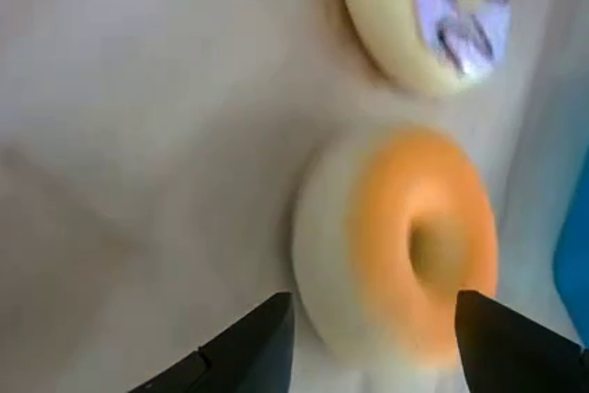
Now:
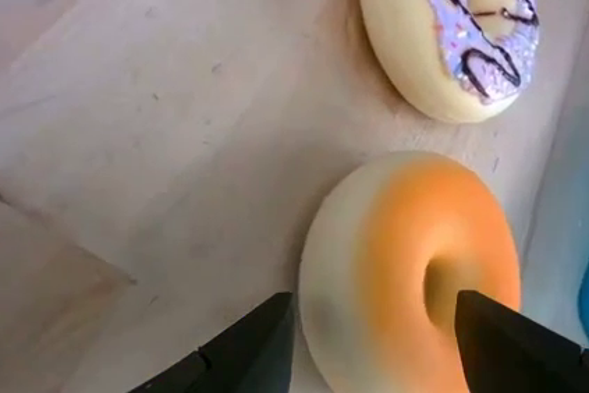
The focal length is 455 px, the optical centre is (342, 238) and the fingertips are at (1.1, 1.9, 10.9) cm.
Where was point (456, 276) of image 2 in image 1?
[439, 235]
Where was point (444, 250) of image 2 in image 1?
[428, 211]
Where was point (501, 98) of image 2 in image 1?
[476, 72]
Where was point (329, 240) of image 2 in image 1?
[320, 204]
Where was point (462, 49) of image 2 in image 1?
[439, 26]
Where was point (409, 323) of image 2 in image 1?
[396, 280]
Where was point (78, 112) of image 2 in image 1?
[80, 81]
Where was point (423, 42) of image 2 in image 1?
[402, 19]
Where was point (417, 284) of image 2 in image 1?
[403, 244]
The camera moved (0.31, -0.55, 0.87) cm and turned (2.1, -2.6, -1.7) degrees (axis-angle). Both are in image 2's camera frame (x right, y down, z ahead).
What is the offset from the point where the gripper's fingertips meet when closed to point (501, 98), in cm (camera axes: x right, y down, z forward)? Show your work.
In image 1: (476, 72)
Lens distortion: small
Without the rotation = (476, 72) rotated by (-2.1, 2.6, 1.7) degrees = (502, 93)
Shift in y = 93 − 98 = -5 px, too small to triangulate
Depth ≈ 15.7 cm
Right of the camera = (x − centre x) × depth / focal length = (501 − 342) × 15.7 / 455 = 5.5 cm
Down from the camera = (y − centre y) × depth / focal length = (98 − 238) × 15.7 / 455 = -4.8 cm
From the fingertips = (right, down, depth) − fingertips = (5.5, -4.8, 15.7) − (1.1, 1.9, 10.9) = (4.4, -6.7, 4.8) cm
Would closing now pinch that exact spot? no
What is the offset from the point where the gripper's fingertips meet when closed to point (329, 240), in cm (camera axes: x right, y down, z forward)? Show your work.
In image 1: (320, 204)
Lens distortion: small
Without the rotation = (320, 204) rotated by (-2.1, 2.6, 1.7) degrees = (341, 220)
Shift in y = 220 − 240 = -20 px
Pixels from centre = 220 − 238 = -18 px
Depth = (focal length × move down − pixels from centre × move ahead) / shift = (455 × (-0.55) − (-18) × 0.87) / (-20) = (-250.25 − (-15.66)) / (-20) = -234.59 / (-20) = 11.7 cm
Right of the camera = (x − centre x) × depth / focal length = (329 − 342) × 11.7 / 455 = -0.3 cm
Down from the camera = (y − centre y) × depth / focal length = (240 − 238) × 11.7 / 455 = 0.1 cm
From the fingertips = (right, down, depth) − fingertips = (-0.3, 0.1, 11.7) − (1.1, 1.9, 10.9) = (-1.4, -1.8, 0.8) cm
Would closing now pinch that exact spot? maybe
